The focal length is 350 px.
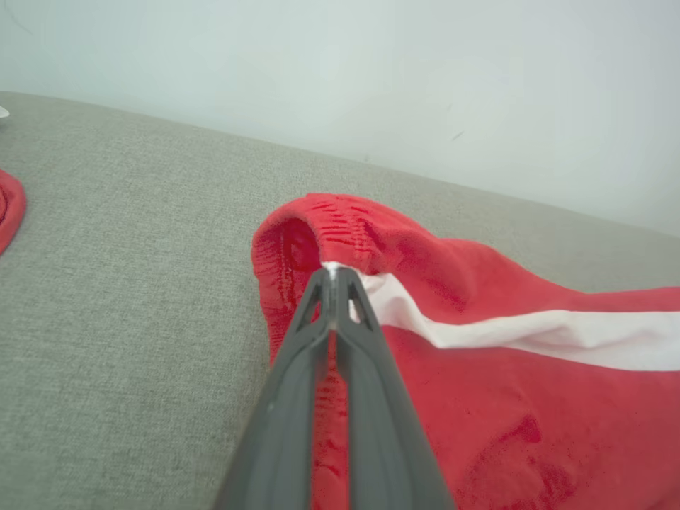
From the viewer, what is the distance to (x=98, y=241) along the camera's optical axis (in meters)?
0.201

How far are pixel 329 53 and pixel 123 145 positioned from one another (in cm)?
27.7

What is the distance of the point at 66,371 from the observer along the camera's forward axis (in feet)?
0.487

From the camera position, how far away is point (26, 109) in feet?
0.964

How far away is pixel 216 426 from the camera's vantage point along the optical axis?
0.493 ft

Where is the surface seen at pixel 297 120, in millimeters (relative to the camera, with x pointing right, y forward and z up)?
(-59, 486, 188)

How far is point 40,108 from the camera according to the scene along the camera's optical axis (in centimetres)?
30.0

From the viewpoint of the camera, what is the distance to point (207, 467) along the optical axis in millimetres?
140

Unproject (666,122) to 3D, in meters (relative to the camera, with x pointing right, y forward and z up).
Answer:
(0.493, 0.518, 0.200)

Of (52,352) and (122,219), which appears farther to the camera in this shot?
(122,219)

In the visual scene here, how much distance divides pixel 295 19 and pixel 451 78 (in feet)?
0.696

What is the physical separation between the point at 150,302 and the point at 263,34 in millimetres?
372

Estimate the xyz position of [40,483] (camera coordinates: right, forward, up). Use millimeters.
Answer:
(-118, 121, -90)

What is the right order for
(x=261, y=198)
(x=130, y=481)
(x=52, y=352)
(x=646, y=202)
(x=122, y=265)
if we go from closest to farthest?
1. (x=130, y=481)
2. (x=52, y=352)
3. (x=122, y=265)
4. (x=261, y=198)
5. (x=646, y=202)

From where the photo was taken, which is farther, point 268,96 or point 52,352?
point 268,96

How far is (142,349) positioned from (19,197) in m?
0.137

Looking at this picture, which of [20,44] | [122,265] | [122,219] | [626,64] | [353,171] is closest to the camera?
[122,265]

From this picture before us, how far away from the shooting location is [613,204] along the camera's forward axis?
616 millimetres

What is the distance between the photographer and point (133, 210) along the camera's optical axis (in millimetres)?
226

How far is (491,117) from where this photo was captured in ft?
1.649

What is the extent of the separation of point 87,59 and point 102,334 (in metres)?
0.427

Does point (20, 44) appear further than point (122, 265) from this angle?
Yes

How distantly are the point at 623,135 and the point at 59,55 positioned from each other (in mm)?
795
